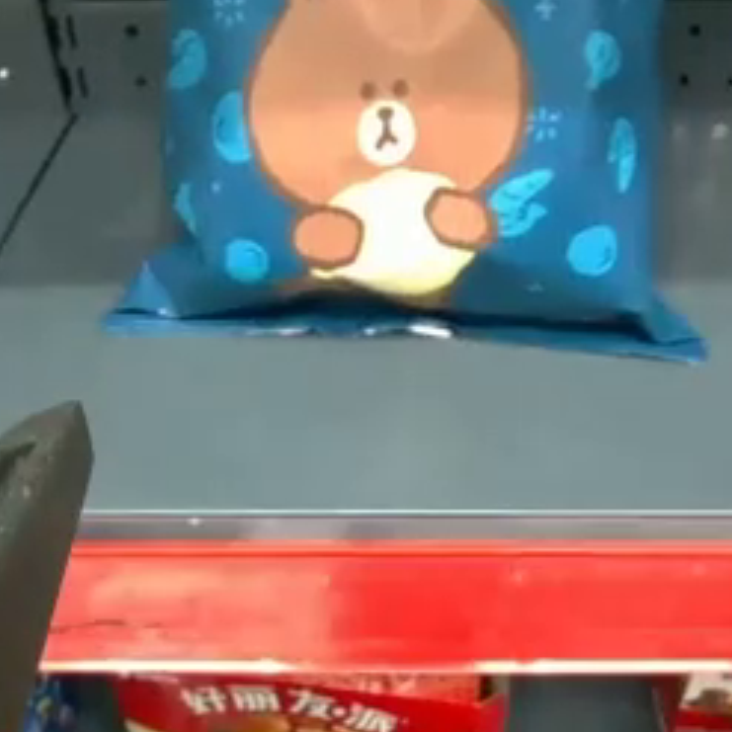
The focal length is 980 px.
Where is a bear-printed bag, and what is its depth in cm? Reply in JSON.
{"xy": [413, 78], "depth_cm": 26.4}
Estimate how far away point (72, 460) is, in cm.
11.5
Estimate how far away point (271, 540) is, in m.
0.264
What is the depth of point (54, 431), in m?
0.111
